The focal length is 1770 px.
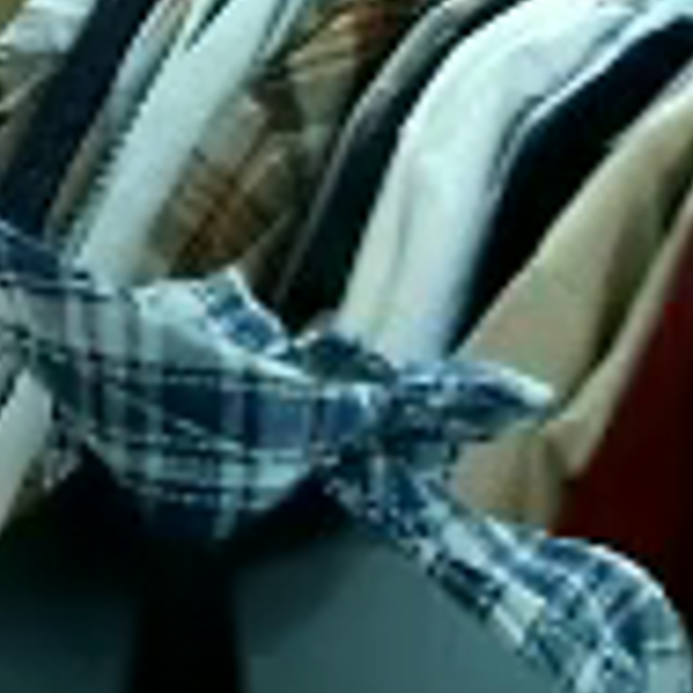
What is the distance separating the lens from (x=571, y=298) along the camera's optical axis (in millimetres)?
833

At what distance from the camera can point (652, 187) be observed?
0.838 metres

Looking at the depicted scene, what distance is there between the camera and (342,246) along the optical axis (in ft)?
3.121

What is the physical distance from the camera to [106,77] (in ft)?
3.565

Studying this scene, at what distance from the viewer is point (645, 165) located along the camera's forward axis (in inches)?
33.10

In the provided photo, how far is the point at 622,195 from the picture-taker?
83.9 cm

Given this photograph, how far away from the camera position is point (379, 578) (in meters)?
0.137

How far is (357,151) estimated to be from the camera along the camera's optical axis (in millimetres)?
946

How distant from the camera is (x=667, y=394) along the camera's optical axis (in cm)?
82.0

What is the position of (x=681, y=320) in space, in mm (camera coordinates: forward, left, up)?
(816, -149, 12)
